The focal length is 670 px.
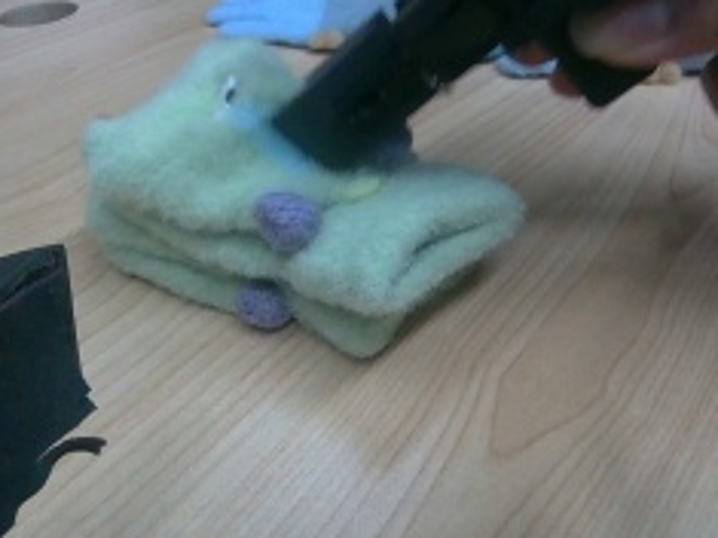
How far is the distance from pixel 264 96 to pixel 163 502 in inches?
4.19

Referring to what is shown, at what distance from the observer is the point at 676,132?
268 millimetres

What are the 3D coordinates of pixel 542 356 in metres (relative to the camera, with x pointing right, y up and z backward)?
(0.048, -0.023, -0.175)

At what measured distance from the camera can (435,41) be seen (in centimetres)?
14.2

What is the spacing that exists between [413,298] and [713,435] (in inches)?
2.98

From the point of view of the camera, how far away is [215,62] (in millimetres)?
186

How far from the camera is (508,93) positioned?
0.301m

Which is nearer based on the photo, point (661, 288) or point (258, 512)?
point (258, 512)

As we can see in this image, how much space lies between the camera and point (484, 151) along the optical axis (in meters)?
0.260

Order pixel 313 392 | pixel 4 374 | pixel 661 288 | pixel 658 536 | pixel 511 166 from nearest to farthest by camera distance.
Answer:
1. pixel 4 374
2. pixel 658 536
3. pixel 313 392
4. pixel 661 288
5. pixel 511 166

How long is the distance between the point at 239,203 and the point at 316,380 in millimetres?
50

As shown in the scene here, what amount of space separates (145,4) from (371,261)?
338 mm

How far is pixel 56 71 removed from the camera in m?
0.336

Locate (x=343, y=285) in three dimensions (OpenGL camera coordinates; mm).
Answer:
(-4, -4, -163)

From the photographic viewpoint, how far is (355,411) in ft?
0.533

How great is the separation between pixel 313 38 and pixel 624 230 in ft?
0.645

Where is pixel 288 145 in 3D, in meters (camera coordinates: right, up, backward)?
(-0.019, 0.033, -0.176)

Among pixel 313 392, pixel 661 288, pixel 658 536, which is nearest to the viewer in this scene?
pixel 658 536

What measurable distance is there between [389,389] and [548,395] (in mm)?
39

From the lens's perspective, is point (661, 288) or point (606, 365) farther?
point (661, 288)

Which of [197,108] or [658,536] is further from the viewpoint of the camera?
[197,108]

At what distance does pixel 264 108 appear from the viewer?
0.179 meters

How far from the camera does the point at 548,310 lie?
18.9cm
